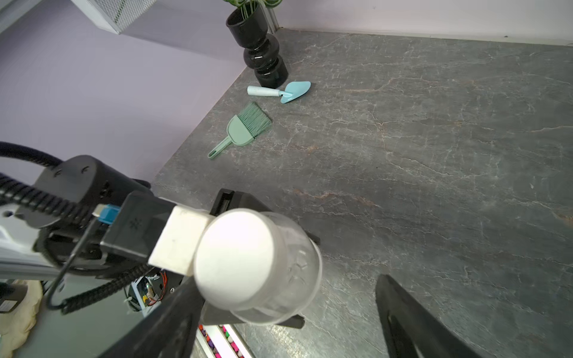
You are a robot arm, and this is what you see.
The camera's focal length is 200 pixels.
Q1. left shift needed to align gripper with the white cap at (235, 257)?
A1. yes

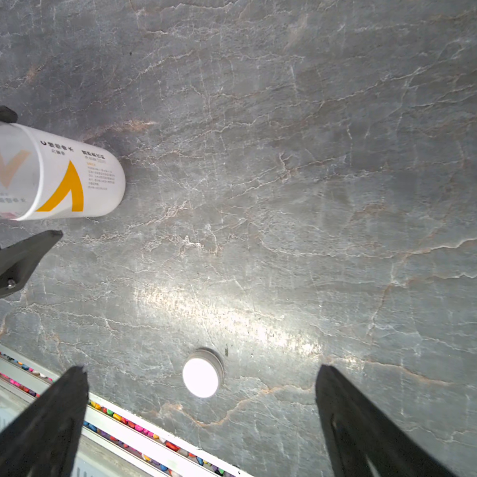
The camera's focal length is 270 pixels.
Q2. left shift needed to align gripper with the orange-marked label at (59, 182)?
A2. yes

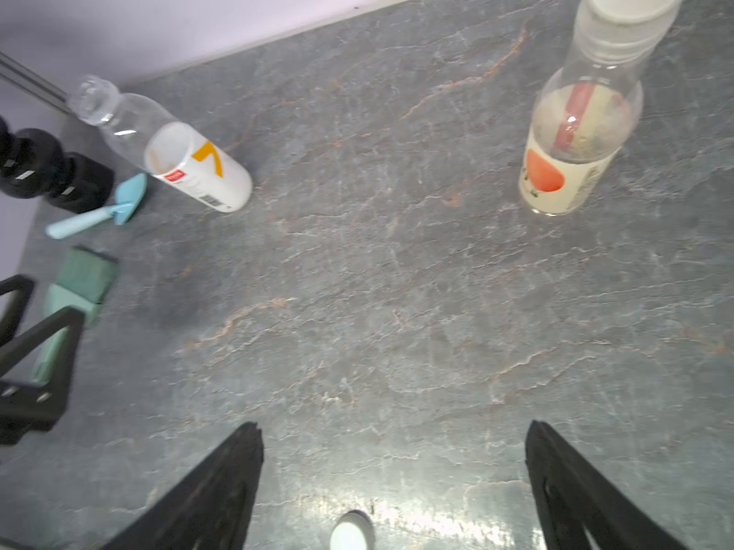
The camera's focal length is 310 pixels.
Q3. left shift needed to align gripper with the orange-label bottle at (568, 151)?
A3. no

